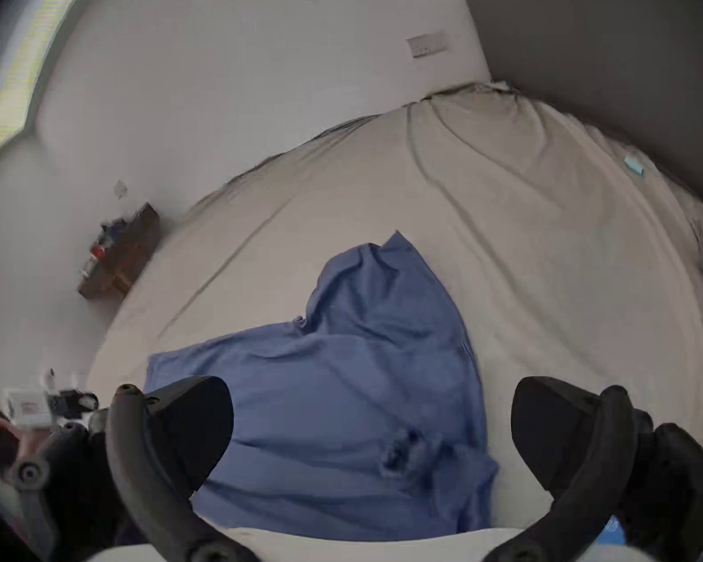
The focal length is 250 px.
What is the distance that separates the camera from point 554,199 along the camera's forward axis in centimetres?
31.8

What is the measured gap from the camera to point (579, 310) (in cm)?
21.4

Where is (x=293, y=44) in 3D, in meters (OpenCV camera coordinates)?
(-0.287, -1.044, 0.777)

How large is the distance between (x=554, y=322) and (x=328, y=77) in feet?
4.086

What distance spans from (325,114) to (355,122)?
15.1 centimetres

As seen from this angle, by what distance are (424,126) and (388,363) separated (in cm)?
77.4

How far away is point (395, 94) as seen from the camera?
3.149 feet

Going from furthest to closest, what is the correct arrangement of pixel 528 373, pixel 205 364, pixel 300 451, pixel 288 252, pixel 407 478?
pixel 288 252 → pixel 205 364 → pixel 300 451 → pixel 528 373 → pixel 407 478

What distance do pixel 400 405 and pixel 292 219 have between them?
52.6 centimetres

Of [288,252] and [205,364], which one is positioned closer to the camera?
[205,364]

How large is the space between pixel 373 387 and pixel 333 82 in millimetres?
1229

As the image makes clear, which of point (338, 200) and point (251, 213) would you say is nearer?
point (338, 200)

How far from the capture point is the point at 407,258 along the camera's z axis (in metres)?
0.352

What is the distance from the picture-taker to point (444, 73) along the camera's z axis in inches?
33.44

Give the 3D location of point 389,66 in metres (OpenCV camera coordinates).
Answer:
(0.152, -0.963, 0.853)

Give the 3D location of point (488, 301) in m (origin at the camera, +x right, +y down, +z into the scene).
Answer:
(0.168, 0.027, 0.282)

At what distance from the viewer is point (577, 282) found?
232 mm

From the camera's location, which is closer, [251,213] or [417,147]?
[417,147]

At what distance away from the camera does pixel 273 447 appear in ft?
0.854

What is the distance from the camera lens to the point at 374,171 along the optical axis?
0.622 m

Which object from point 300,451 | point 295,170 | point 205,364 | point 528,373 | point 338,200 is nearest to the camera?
point 528,373

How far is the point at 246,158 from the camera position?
4.014ft

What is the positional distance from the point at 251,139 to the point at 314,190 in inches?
30.95
